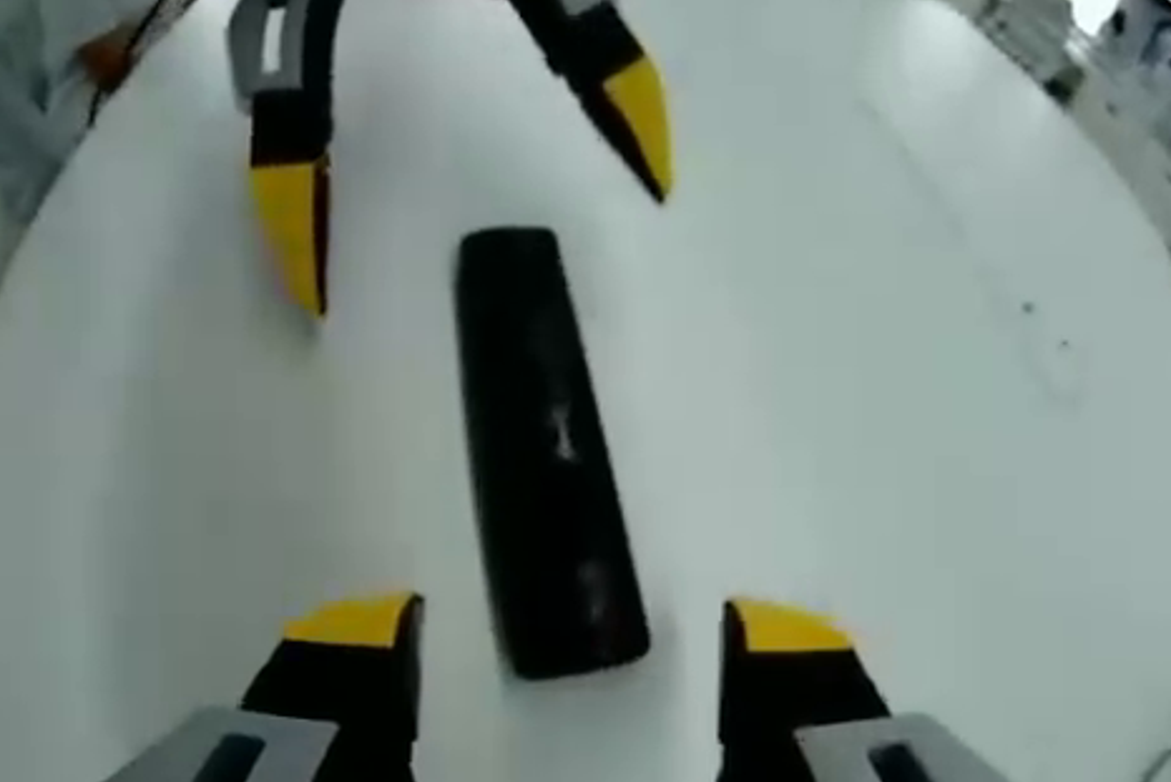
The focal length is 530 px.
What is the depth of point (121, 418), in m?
0.152
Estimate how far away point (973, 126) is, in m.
0.355
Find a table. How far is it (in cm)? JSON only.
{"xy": [963, 350], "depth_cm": 20.7}
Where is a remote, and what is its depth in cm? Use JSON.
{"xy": [544, 446], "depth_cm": 15.5}
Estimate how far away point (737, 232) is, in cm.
22.8
